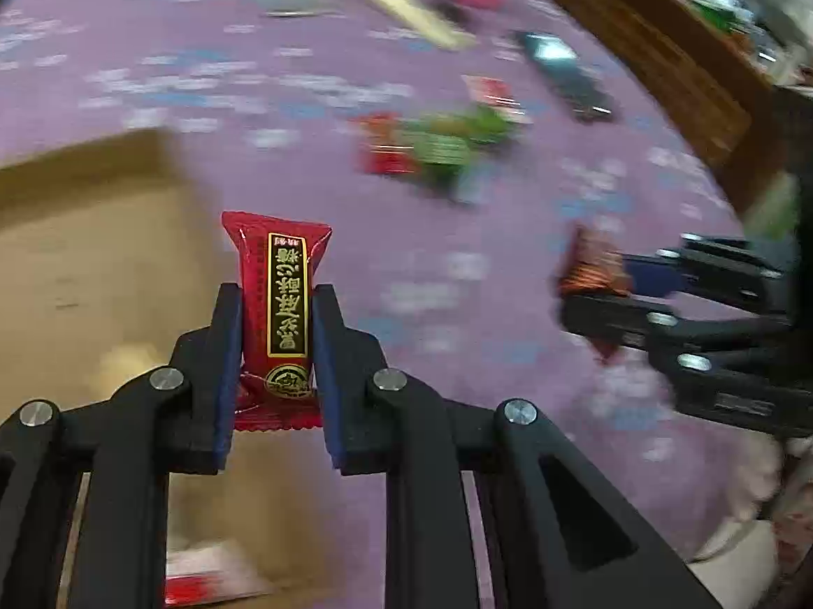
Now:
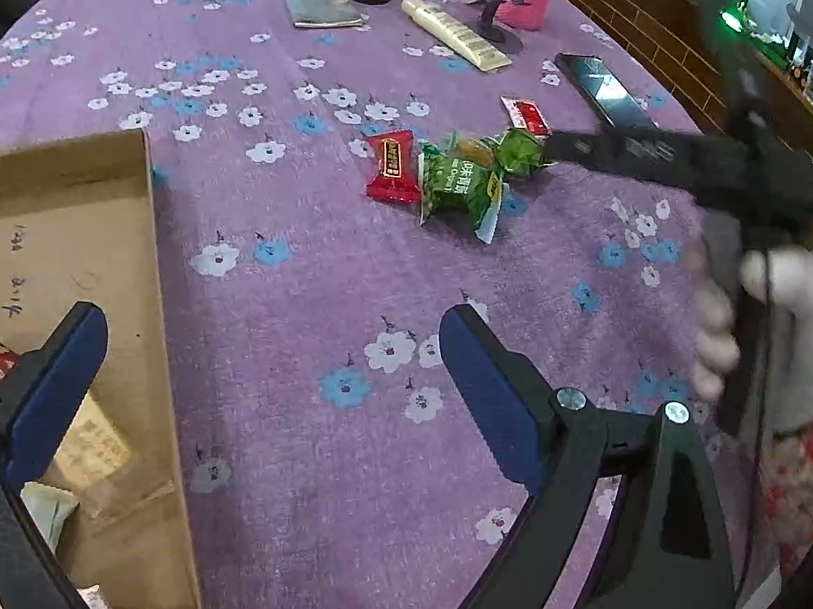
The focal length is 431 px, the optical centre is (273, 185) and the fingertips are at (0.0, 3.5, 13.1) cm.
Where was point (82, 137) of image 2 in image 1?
[103, 138]
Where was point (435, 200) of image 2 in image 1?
[421, 170]
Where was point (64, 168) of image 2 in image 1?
[83, 169]
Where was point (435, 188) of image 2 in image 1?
[422, 161]
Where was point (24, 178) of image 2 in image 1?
[43, 183]
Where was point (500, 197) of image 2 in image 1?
[475, 165]
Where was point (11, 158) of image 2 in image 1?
[35, 164]
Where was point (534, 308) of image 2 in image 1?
[513, 255]
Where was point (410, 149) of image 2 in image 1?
[395, 127]
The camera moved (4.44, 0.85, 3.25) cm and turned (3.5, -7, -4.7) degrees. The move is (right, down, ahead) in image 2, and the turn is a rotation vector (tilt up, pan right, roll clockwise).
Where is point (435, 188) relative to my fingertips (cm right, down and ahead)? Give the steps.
Match in image 1: (422, 161)
Lens distortion: small
Corrected for the turn = (422, 161) rotated by (-3.5, 7, 4.7) degrees = (484, 202)
Disparity in x = 484 - 435 = 49 px
Pixels from centre = 484 - 273 = 211 px
Depth = (focal length · move right - pixels from centre · move ahead) / disparity = (431 · 4.44 - 211 · 3.25) / 49 = (1913.64 - 685.75) / 49 = 1227.89 / 49 = 25.1 cm
Right of the camera ≈ 10.0 cm
Down from the camera ≈ 0.2 cm
Offset = (right, down, depth) - fingertips = (10.0, 0.2, 25.1) - (0.0, 3.5, 13.1) = (10.0, -3.3, 12.0) cm
Between the fingers? no
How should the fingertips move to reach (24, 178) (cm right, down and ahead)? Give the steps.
Match in image 1: (43, 183)
Lens distortion: too large to triangulate
Depth by eye ≈ 26.6 cm
Right of the camera ≈ -17.5 cm
Down from the camera ≈ -0.5 cm
Offset = (right, down, depth) - fingertips = (-17.5, -0.5, 26.6) - (0.0, 3.5, 13.1) = (-17.5, -4.0, 13.5) cm
Between the fingers? no
